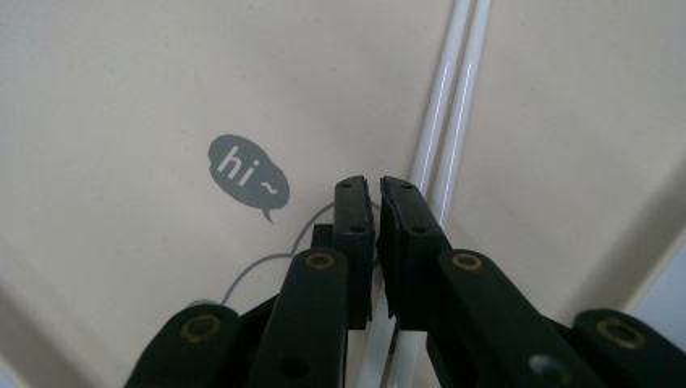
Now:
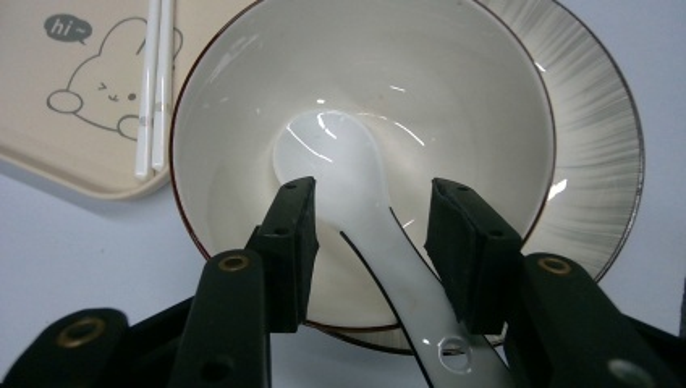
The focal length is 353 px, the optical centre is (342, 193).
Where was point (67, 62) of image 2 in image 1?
[231, 241]
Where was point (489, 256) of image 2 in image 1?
on the gripper
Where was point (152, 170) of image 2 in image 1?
out of view
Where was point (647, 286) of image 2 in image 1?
out of view
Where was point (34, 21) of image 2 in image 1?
[193, 132]
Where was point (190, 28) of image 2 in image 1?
hidden
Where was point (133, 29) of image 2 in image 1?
hidden
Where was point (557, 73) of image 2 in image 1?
out of view
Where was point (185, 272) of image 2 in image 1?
out of view
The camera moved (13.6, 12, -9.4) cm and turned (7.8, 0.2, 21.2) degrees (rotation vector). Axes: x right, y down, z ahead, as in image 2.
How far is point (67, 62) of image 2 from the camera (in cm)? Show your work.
In image 1: (231, 241)
Lens distortion: small
Without the rotation = (231, 241) rotated by (-7.8, -0.2, -21.2) degrees = (260, 329)
Disparity in y = 329 − 62 = 267 px
Pixels from centre = 329 − 193 = 136 px
Depth = (focal length × move down − pixels from centre × move ahead) ÷ disparity = (353 × 12 − 136 × (-9.4)) ÷ 267 = (4236 − (-1278.4)) ÷ 267 = 5514.4 ÷ 267 = 20.7 cm
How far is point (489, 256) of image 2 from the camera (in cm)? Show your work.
In image 1: it moves with the camera, so can't triangulate
Depth ≈ 7.2 cm
